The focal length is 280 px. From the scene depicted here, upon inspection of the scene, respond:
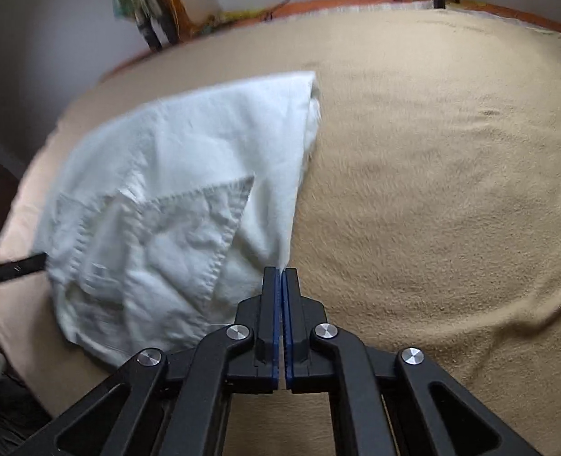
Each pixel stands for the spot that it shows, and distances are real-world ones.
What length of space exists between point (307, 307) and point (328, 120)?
156 mm

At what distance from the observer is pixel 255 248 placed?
146 mm

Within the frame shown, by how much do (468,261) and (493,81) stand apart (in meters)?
0.185

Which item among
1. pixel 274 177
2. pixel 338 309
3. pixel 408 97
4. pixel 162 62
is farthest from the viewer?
pixel 162 62

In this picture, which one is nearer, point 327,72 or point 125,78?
point 327,72

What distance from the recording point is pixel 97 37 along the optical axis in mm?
437

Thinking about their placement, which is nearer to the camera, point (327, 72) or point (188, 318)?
point (188, 318)

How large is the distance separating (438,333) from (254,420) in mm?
102

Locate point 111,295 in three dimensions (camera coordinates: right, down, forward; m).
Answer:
(-0.111, 0.047, 0.156)

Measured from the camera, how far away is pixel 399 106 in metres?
0.189

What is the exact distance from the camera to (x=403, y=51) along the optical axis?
0.221 metres

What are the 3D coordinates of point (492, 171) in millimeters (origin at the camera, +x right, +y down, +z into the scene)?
(139, -33, 140)

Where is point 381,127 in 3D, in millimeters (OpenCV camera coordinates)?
(75, -72, 184)

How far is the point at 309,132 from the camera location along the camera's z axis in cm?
17.9

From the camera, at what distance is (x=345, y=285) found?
0.457 feet

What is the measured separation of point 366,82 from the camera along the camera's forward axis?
0.696ft

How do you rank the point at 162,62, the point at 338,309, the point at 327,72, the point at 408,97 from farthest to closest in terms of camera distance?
the point at 162,62, the point at 327,72, the point at 408,97, the point at 338,309

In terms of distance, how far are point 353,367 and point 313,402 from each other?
0.073 m

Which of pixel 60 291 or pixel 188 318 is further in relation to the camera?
pixel 60 291

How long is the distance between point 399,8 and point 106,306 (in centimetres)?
47.6

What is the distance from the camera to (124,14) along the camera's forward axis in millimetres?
333

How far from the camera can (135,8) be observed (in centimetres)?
32.7

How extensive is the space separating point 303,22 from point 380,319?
373 millimetres
